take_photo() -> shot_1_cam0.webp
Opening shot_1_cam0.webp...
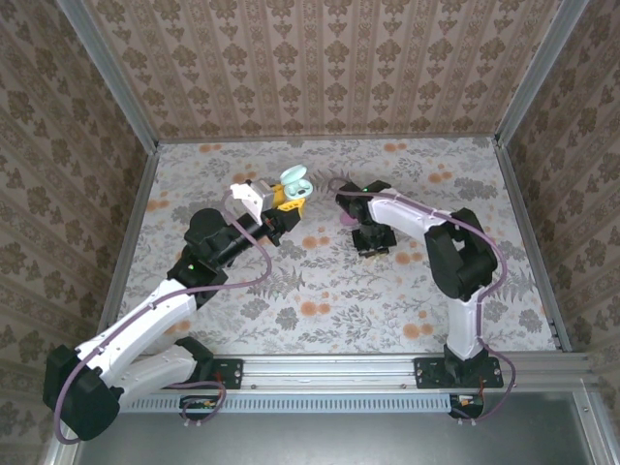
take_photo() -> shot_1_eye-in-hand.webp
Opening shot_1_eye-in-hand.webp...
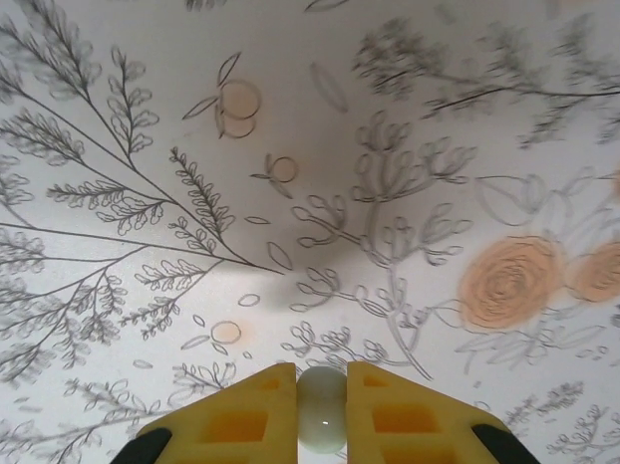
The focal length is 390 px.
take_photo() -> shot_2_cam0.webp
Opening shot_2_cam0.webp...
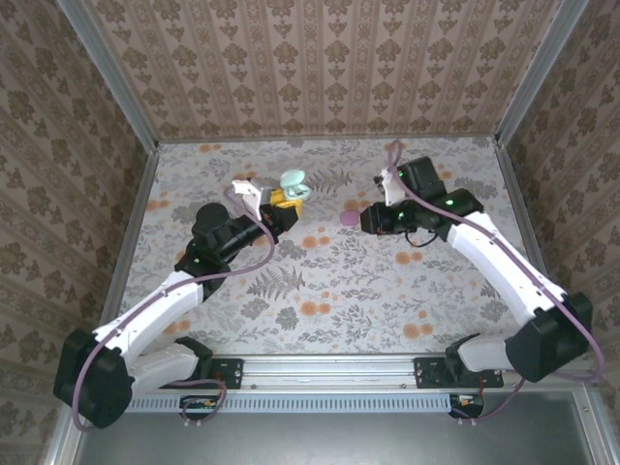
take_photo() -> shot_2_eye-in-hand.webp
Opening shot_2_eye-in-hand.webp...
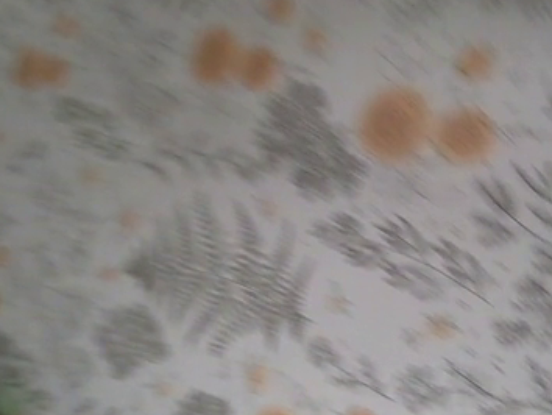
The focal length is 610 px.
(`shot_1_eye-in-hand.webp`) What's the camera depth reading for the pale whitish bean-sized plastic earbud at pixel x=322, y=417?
8.4 cm.
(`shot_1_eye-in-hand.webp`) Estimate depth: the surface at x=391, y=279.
12.3 cm.
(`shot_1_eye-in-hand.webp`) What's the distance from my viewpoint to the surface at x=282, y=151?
10.0 cm.
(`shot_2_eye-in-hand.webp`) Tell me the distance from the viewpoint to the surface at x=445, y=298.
30.1 cm.
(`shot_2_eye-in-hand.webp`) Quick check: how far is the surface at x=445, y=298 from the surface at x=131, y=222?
24.0 cm.
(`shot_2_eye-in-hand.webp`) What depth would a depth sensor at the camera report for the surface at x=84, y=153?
48.7 cm.
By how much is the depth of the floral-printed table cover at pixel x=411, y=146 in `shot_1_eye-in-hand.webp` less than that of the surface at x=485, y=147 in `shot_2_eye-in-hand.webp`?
19.3 cm.
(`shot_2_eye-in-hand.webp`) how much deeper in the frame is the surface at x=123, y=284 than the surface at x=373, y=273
11.7 cm.
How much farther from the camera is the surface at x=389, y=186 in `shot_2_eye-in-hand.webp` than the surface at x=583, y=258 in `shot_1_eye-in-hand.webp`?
19.3 cm.
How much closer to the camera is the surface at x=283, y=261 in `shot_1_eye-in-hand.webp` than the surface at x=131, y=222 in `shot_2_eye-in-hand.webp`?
33.2 cm.
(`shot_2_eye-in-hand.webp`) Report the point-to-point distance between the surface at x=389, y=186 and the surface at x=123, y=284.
21.6 cm.
